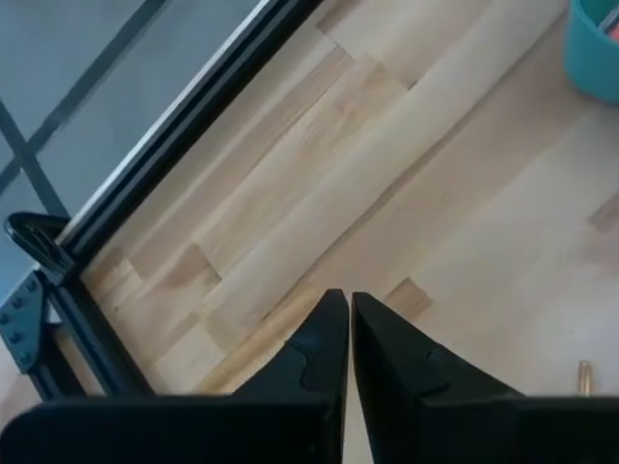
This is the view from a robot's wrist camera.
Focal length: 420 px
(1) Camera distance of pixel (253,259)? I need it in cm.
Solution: 30.3 cm
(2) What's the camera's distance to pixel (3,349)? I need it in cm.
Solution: 37.3 cm
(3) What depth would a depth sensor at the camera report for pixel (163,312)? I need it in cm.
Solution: 32.4 cm
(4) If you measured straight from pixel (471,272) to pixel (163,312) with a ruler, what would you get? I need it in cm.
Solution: 22.7 cm
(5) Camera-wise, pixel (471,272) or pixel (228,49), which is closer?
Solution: pixel (471,272)
